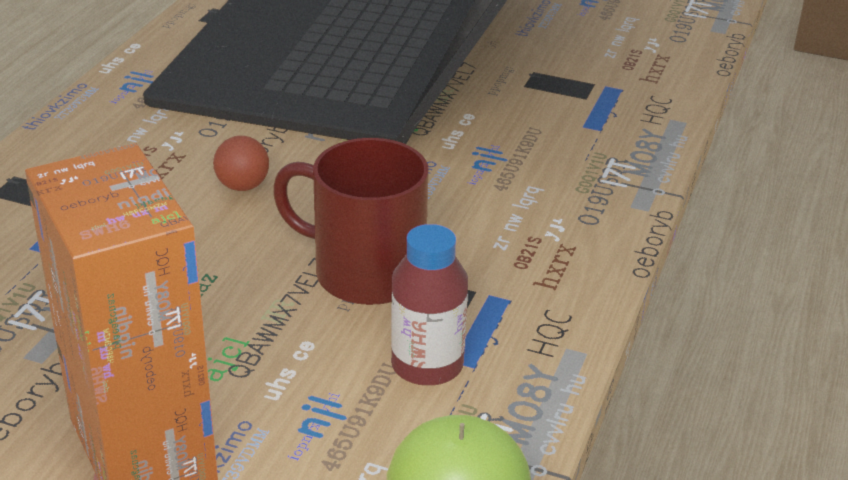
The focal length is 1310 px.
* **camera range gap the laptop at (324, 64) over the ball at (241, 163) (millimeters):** 174
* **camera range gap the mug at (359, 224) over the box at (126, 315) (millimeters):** 197
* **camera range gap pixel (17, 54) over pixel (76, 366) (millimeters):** 1857
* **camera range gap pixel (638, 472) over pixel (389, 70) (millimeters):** 542
